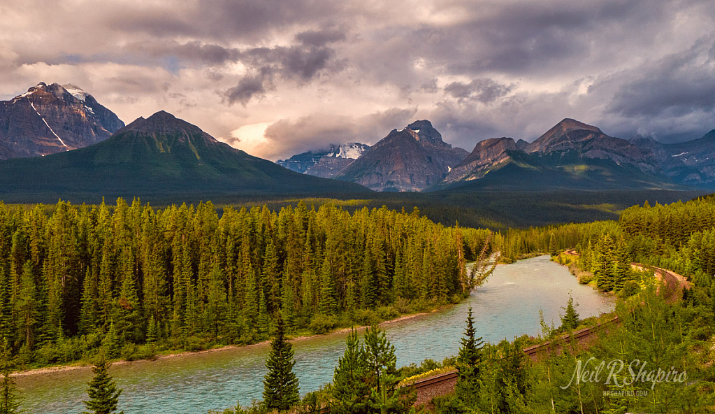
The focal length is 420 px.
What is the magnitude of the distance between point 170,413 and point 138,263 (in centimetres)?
4233

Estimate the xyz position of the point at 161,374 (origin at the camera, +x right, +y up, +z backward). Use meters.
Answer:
(-26.00, -22.24, -55.72)

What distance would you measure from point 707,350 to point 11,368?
81051 millimetres

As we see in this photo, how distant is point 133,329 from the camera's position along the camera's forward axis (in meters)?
69.6

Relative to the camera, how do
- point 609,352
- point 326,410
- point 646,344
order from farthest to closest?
point 326,410, point 609,352, point 646,344

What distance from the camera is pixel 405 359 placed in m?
54.9

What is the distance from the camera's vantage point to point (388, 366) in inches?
906

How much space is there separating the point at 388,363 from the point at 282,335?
17.6 metres

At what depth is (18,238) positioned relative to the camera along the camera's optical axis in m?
71.8

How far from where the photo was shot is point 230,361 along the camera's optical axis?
60.8 metres

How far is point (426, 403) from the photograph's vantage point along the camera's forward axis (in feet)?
110

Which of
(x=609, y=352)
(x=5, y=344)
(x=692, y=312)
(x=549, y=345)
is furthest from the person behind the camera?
(x=5, y=344)

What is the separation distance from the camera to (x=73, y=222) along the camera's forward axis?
77812 millimetres

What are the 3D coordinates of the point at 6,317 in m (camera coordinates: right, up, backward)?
(-52.88, -16.70, -63.22)

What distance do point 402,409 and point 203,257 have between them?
213ft

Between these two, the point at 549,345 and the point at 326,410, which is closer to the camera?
the point at 326,410

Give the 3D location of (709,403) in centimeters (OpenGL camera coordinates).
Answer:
(1566, -877, -1869)

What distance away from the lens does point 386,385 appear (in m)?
22.3

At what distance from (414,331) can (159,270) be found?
1801 inches

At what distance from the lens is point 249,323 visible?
7425 cm

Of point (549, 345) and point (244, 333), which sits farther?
point (244, 333)

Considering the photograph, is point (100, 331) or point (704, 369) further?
point (100, 331)

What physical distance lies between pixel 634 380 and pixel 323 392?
25.2 meters
